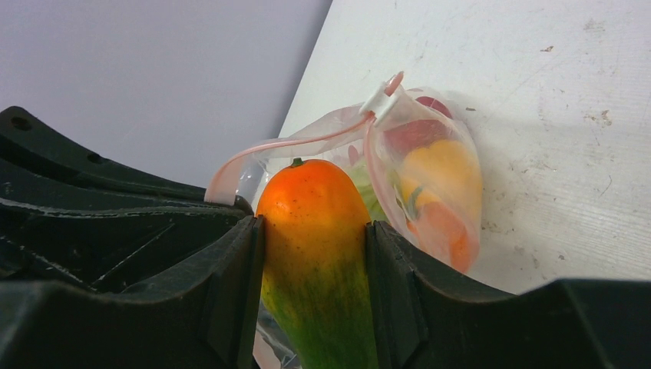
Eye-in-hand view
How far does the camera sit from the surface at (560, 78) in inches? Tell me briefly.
Its depth is about 12.7 inches.
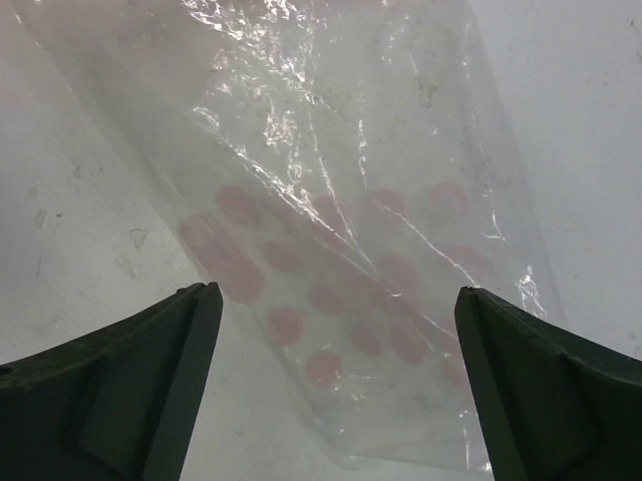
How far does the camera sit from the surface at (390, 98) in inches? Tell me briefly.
Its depth is about 11.0 inches.
